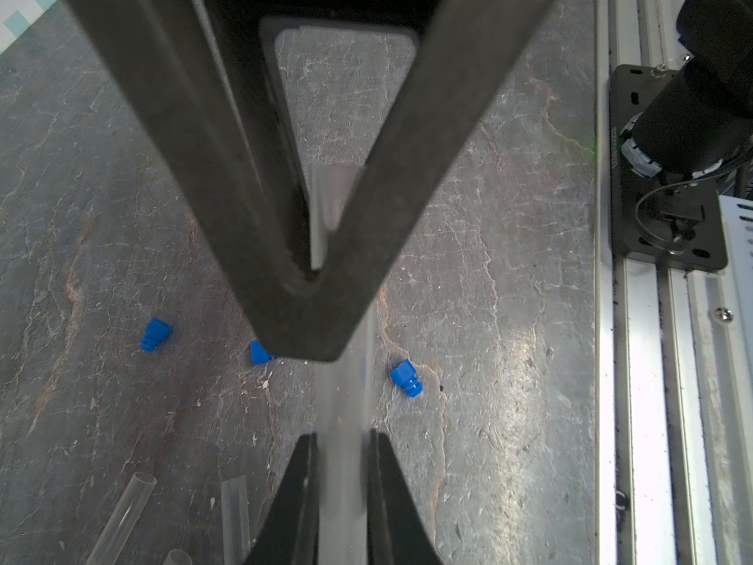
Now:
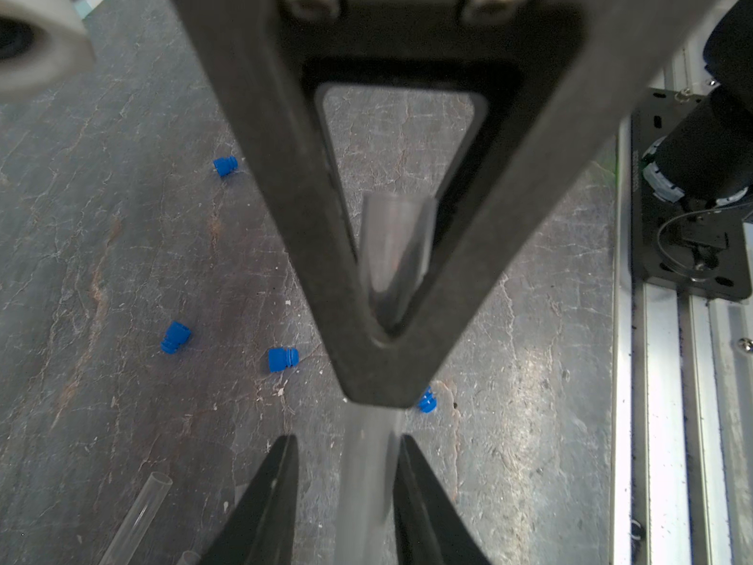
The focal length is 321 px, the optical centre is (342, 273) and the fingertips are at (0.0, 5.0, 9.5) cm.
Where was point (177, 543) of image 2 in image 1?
[164, 542]
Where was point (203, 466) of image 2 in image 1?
[188, 463]
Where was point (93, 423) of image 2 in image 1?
[73, 426]
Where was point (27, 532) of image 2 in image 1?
[7, 542]
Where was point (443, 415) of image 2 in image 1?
[430, 398]
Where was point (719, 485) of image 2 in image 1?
[699, 452]
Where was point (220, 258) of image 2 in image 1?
[199, 252]
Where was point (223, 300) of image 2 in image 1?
[204, 294]
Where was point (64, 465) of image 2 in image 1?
[43, 471]
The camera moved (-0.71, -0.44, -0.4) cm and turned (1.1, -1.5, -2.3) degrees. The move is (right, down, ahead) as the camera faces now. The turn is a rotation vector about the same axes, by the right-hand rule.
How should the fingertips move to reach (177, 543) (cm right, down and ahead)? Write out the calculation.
Same point in image 1: (164, 542)
Lens distortion: small
Corrected for the turn = (164, 542) rotated by (-1.1, 1.5, 2.3) degrees = (161, 541)
Parallax in x = 161 − 177 = -16 px
Pixels from centre = 161 − 342 = -181 px
Depth = (focal length × move right − pixels from centre × move ahead) / parallax = (321 × (-0.71) − (-181) × (-0.4)) / (-16) = (-227.91 − 72.4) / (-16) = -300.31 / (-16) = 18.8 cm
Right of the camera ≈ -9.7 cm
Down from the camera ≈ 14.9 cm
From the fingertips = (right, down, depth) − fingertips = (-9.7, 14.9, 18.8) − (0.0, 5.0, 9.5) = (-9.7, 9.9, 9.3) cm
Is that point where the fingertips would close? no
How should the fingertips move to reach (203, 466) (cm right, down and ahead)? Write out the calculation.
Same point in image 1: (188, 463)
Lens distortion: small
Corrected for the turn = (188, 463) rotated by (-1.1, 1.5, 2.3) degrees = (189, 463)
Parallax in x = 189 − 203 = -14 px
Pixels from centre = 189 − 342 = -153 px
Depth = (focal length × move right − pixels from centre × move ahead) / parallax = (321 × (-0.71) − (-153) × (-0.4)) / (-14) = (-227.91 − 61.2) / (-14) = -289.11 / (-14) = 20.7 cm
Right of the camera ≈ -8.9 cm
Down from the camera ≈ 11.7 cm
From the fingertips = (right, down, depth) − fingertips = (-8.9, 11.7, 20.7) − (0.0, 5.0, 9.5) = (-8.9, 6.7, 11.2) cm
Is that point where the fingertips would close? no
